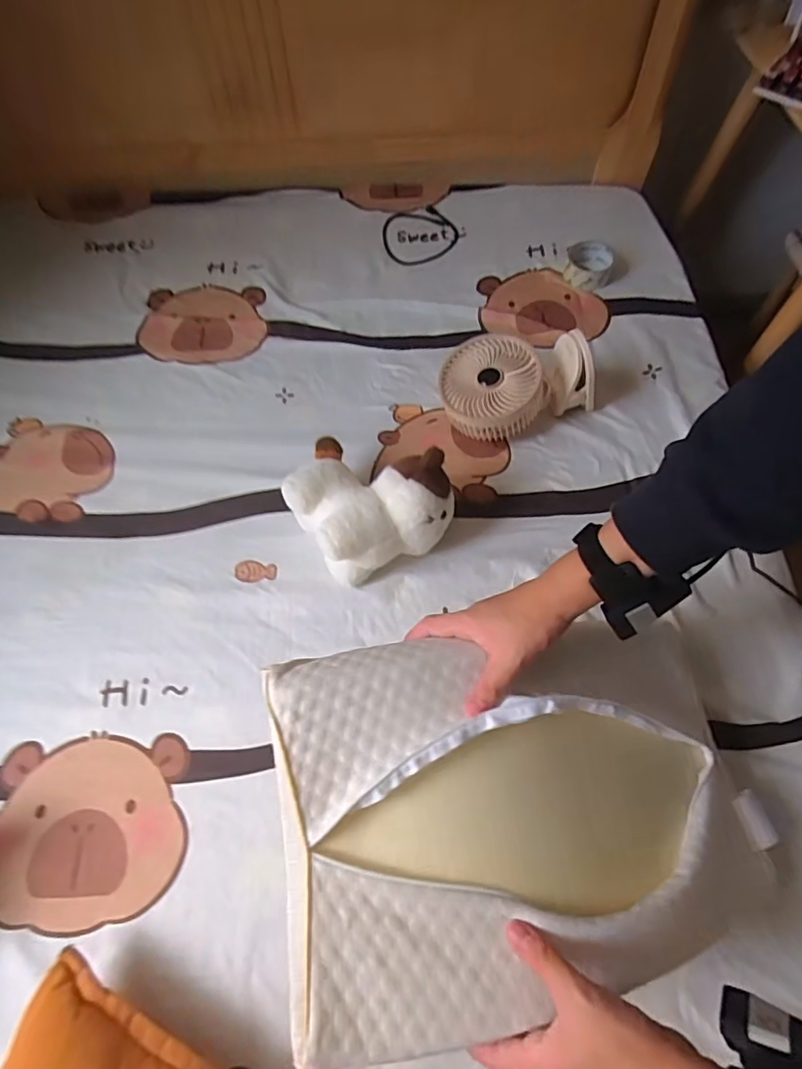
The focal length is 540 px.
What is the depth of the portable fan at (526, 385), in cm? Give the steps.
Opposite edges: (438, 385), (595, 385)
True size ≈ 23.5 cm
Size in pixels = 595 - 438 = 157 px
Distance = focal length · true size / size in pixels = 540 · 23.5 / 157 = 80.8 cm
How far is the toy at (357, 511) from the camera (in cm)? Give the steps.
Opposite edges: (282, 498), (454, 498)
True size ≈ 23.0 cm
Size in pixels = 454 - 282 = 172 px
Distance = focal length · true size / size in pixels = 540 · 23.0 / 172 = 72.2 cm
